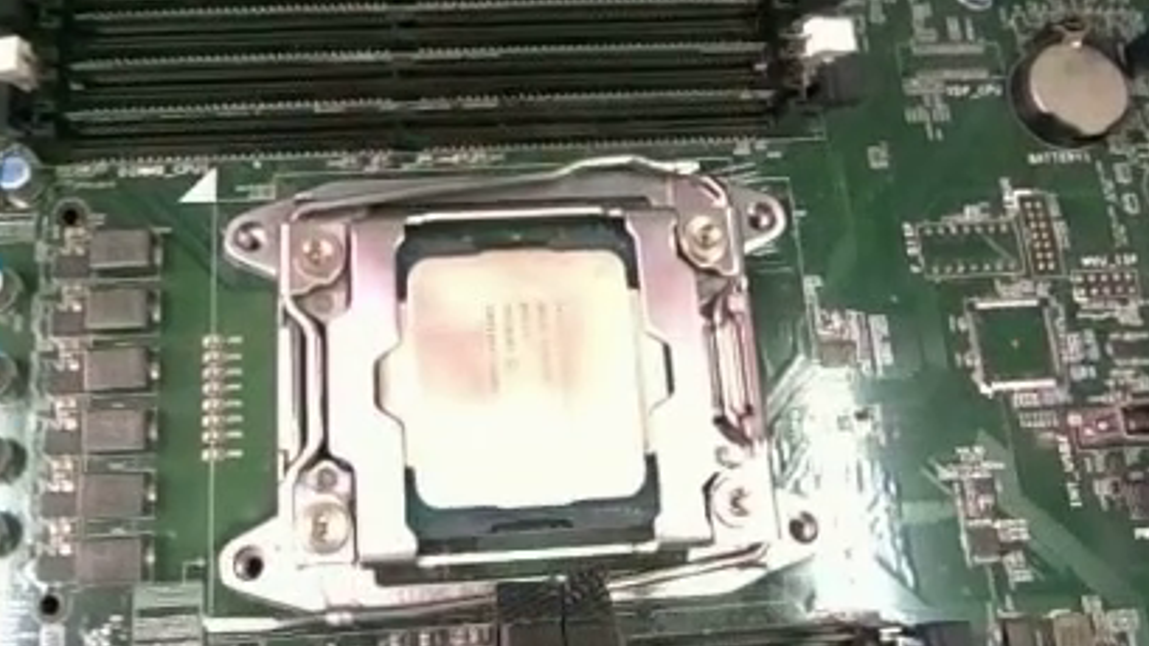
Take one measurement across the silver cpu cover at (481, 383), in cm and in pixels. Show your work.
Physical size ≈ 8.3 cm
Edge pixels: (278, 402), (756, 359)
Size in the image = sqrt((756 - 278)^2 + (402 - 359)^2) = 480 px
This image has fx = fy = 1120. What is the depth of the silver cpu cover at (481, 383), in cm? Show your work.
Distance = focal length * physical size / size in the image = 1120 * 8.3 / 480 = 19.4 cm
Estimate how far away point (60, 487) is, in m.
0.185
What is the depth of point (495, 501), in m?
0.183
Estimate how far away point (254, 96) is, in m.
0.208
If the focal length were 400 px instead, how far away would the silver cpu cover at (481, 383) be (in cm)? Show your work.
Distance = focal length * physical size / size in the image = 400 * 8.3 / 480 = 6.9 cm
